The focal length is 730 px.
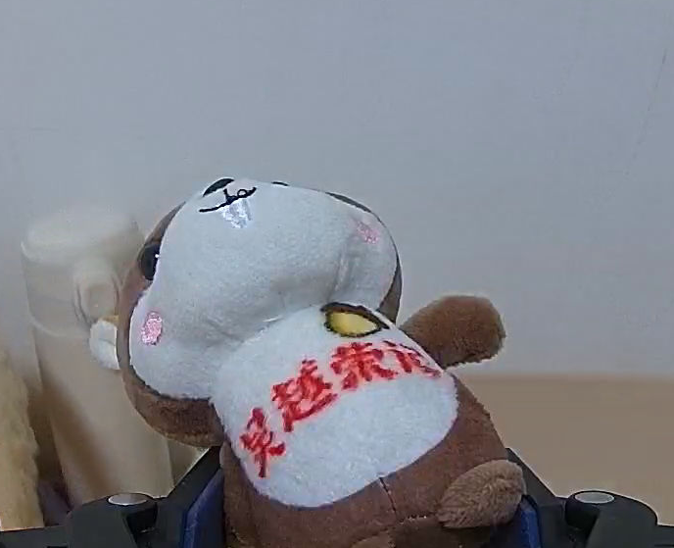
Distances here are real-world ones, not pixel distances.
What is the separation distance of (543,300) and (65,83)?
0.298 meters

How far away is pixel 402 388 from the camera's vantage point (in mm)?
117

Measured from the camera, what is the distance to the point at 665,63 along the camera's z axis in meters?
0.373

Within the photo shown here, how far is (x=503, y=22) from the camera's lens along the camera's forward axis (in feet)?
1.190

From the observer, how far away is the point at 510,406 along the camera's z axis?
0.340 m

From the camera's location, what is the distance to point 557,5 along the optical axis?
0.360 meters

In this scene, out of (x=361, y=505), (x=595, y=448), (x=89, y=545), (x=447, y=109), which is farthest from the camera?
(x=447, y=109)

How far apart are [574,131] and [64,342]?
0.291 metres

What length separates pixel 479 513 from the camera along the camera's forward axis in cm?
10.7

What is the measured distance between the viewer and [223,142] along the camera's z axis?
380 mm

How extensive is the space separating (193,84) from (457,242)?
0.168 m

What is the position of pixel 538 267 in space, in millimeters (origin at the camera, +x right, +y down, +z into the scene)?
(117, -4, 416)

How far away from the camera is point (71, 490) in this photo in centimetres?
38.6

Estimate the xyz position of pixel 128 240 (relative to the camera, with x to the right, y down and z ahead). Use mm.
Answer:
(-101, -16, 347)

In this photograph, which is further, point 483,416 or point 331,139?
point 331,139

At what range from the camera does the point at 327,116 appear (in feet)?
1.241

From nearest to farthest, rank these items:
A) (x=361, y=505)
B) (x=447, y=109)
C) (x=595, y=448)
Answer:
(x=361, y=505)
(x=595, y=448)
(x=447, y=109)

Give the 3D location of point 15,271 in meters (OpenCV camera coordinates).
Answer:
(-0.187, -0.002, 0.398)

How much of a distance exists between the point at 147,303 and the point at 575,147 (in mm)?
314

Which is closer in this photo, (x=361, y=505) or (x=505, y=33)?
(x=361, y=505)

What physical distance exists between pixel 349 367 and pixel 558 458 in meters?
0.264

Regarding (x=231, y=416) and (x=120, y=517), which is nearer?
(x=120, y=517)

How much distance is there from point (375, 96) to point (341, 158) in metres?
0.038
